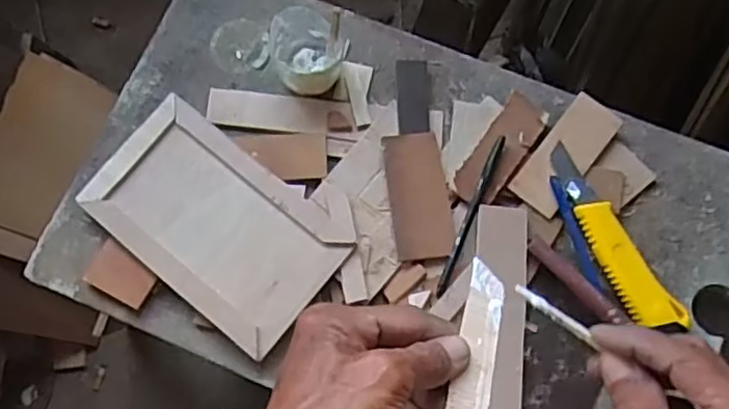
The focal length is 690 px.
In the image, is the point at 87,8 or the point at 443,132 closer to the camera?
the point at 443,132

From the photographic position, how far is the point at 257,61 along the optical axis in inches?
25.54

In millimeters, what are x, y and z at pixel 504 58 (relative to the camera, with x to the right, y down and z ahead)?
(244, -255, 1204)

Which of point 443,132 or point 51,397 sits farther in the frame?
point 51,397

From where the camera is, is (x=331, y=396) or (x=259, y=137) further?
(x=259, y=137)

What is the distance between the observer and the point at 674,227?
0.598 m

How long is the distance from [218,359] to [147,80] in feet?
0.875

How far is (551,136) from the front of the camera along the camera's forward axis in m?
0.605

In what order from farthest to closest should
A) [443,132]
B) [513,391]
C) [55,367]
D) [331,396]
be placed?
[55,367] → [443,132] → [513,391] → [331,396]

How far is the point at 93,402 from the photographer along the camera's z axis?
3.732 feet

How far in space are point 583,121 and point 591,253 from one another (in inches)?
4.59

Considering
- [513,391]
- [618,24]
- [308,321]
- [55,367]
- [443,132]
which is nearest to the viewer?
[308,321]

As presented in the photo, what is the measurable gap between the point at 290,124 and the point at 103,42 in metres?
0.852

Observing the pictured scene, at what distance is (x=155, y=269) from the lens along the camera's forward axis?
58.6cm

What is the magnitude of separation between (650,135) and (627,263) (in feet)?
0.416

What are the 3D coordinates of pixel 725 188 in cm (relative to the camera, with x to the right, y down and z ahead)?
(31.4, -1.4, 60.0)

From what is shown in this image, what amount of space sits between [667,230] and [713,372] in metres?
0.319

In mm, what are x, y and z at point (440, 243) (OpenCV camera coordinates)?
(65, 33, 582)

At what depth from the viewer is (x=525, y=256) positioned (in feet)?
1.891

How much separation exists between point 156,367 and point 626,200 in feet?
2.768

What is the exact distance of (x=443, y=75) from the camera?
640 millimetres

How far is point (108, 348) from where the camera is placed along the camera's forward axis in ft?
3.765

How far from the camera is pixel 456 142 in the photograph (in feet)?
1.986
